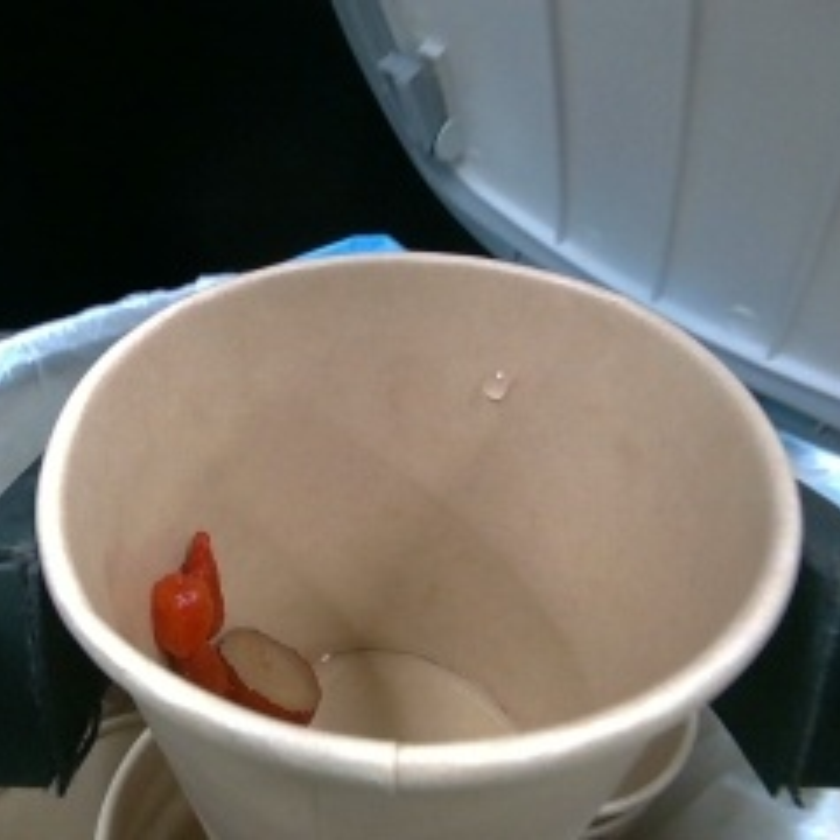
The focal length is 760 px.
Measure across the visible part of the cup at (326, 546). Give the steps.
True size ≈ 6.7 cm
Edges: (40, 546), (796, 546)
Size in the image = 796 - 40 = 756 px
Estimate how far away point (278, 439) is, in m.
0.122
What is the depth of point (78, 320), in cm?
20.3
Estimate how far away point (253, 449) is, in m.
0.119
